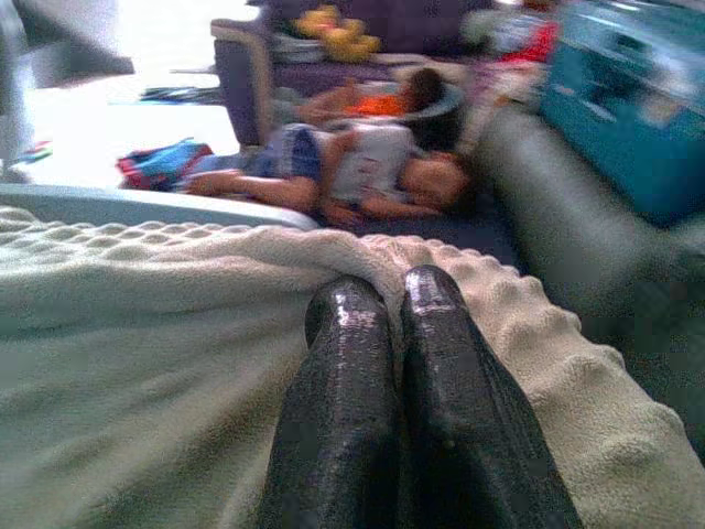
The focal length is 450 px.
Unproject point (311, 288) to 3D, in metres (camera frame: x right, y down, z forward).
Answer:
(-0.010, 0.006, 0.106)

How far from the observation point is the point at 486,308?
12.7cm

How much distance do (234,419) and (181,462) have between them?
0.012 meters

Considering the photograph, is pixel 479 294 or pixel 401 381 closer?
pixel 401 381

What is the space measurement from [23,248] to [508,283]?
0.518 ft

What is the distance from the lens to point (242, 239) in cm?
11.4

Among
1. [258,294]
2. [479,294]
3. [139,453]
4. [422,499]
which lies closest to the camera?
[422,499]

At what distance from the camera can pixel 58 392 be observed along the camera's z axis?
0.316 feet

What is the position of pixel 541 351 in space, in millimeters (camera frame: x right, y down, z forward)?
(47, 22, 112)

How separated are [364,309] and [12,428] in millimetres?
77

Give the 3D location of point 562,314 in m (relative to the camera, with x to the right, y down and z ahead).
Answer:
(0.058, 0.015, 0.125)

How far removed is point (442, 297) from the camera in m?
0.083

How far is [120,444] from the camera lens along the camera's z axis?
0.282ft

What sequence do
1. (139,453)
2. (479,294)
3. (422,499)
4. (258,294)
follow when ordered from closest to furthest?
(422,499) → (139,453) → (258,294) → (479,294)

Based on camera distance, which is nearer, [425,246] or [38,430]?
[38,430]

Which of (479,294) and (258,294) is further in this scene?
(479,294)

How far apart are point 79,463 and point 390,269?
0.070 metres

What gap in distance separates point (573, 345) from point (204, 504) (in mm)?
93

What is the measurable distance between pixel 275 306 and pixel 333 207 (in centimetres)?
97.9

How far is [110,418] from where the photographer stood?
92 mm

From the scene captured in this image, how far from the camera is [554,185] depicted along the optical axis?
89.9 cm

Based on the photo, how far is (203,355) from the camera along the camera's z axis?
0.341 ft

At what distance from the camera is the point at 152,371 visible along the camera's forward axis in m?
0.102
